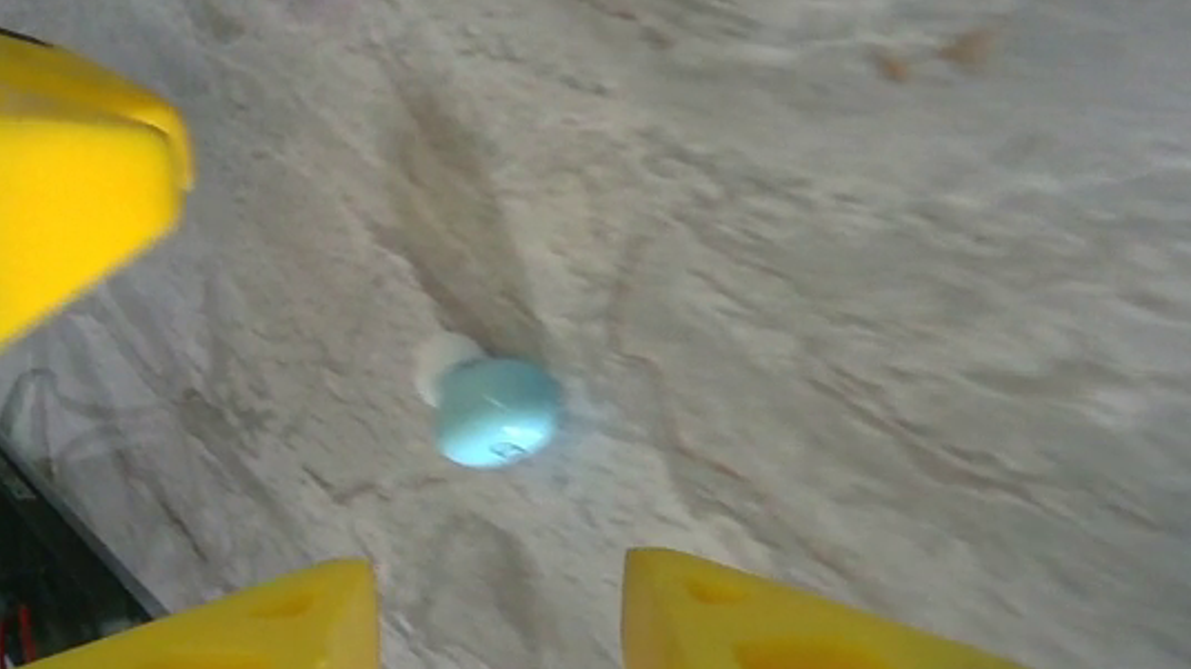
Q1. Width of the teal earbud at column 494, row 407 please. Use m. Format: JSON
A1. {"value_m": 0.017}

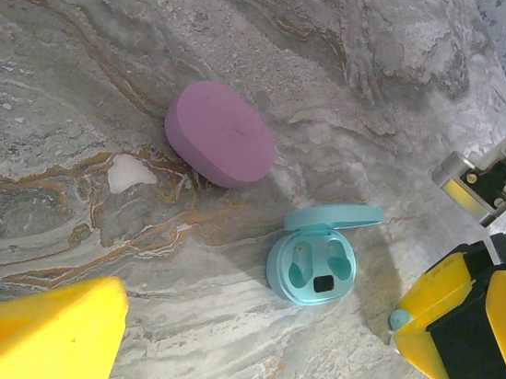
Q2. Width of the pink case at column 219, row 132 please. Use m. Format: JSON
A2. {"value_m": 0.057}

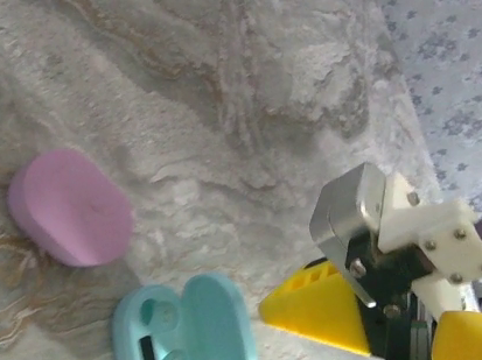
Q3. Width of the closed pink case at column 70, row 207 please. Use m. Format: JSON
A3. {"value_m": 0.059}

